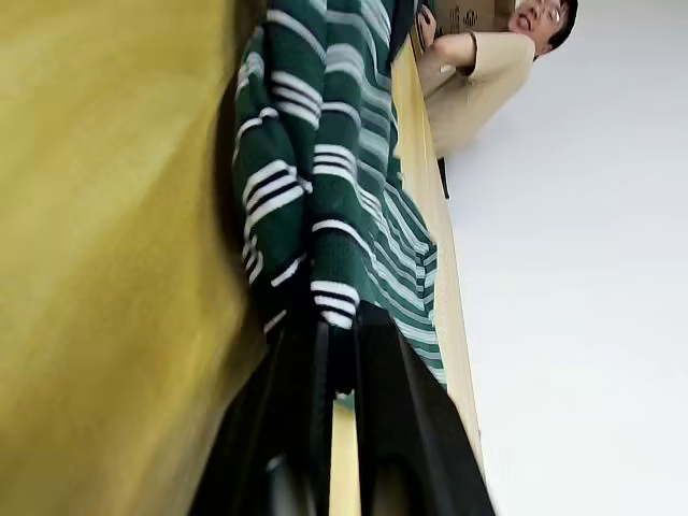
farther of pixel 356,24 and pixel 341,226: pixel 356,24
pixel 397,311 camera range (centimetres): 23.9
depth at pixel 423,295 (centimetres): 31.1
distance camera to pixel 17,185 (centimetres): 6.6
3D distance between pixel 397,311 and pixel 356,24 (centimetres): 17.0
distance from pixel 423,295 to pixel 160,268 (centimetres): 25.7
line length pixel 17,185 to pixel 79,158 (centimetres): 1.5
